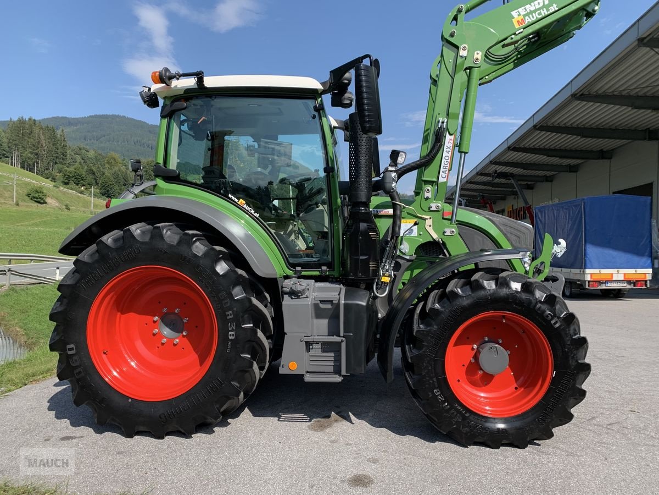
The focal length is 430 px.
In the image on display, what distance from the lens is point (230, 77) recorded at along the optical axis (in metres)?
3.27

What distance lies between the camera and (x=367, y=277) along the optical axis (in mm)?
3170

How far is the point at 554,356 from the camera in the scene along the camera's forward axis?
2.81 meters

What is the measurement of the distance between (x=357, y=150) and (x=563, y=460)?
2347mm

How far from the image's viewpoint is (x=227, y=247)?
3.24 m

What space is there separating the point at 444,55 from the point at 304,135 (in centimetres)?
138

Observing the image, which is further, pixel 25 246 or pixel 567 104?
pixel 25 246

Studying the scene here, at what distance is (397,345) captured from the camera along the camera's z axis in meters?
3.34

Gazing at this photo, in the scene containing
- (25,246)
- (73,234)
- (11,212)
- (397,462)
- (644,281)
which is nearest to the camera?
(397,462)

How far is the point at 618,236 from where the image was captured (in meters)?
11.0

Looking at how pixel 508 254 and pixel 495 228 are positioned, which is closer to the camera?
pixel 508 254

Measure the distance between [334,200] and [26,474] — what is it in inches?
104

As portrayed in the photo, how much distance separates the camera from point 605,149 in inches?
692

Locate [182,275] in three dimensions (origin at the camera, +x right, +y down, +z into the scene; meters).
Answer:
(-1.02, 0.19, 2.97)

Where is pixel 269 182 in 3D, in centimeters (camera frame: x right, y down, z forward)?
(-48, -52, 345)

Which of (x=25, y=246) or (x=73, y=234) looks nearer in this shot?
(x=73, y=234)

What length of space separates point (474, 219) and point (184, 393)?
2673mm

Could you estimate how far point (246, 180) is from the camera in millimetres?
3443

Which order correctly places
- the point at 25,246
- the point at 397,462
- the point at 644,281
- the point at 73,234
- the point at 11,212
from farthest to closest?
1. the point at 11,212
2. the point at 25,246
3. the point at 644,281
4. the point at 73,234
5. the point at 397,462

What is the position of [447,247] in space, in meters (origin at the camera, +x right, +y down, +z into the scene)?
(1.00, 0.00, 3.65)

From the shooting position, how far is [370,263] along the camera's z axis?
316 cm

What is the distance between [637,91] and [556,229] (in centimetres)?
414

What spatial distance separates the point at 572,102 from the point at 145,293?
13546 mm
